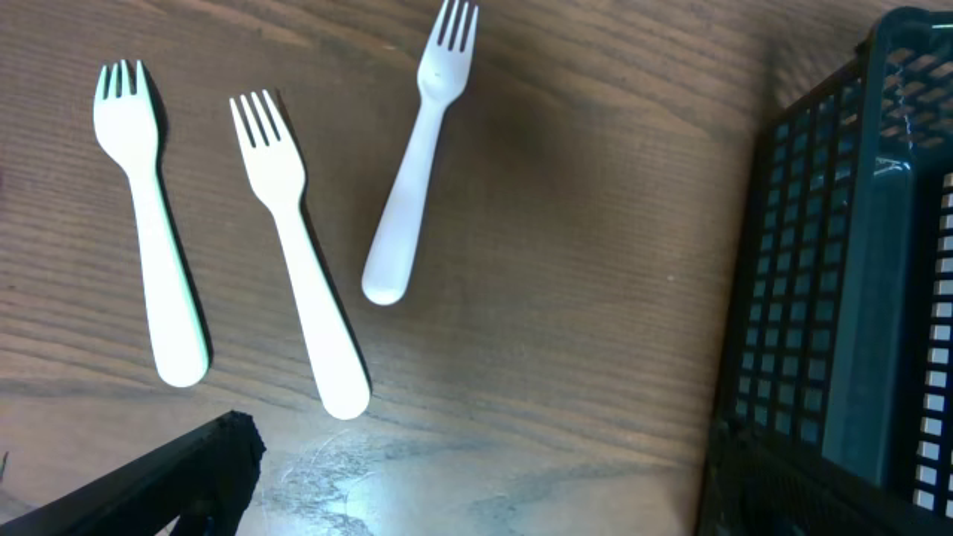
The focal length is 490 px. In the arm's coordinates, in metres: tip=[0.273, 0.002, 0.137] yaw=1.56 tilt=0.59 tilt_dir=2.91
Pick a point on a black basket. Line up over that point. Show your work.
Black basket: at (836, 386)
Where the gripper would land: (433, 371)
Error right in the picture ~ 0.145 m
Error up in the picture ~ 0.002 m
Picture right, in the arm's axes = (cos(yaw), sin(yaw)) = (cos(1.56), sin(1.56)) = (0.011, 1.000)
Picture up, in the arm's axes = (-sin(yaw), cos(yaw)) = (-1.000, 0.011)
Move = error right * picture right + error up * picture up = 0.145 * (0.011, 1.000) + 0.002 * (-1.000, 0.011) = (0.000, 0.145) m
Target = tip + move = (0.273, 0.002) + (0.000, 0.145) = (0.273, 0.147) m
Distance to move = sqrt(0.000**2 + 0.145**2) = 0.145 m
Lined up before moving (within 0.02 m)? 0.145 >= 0.02, so no
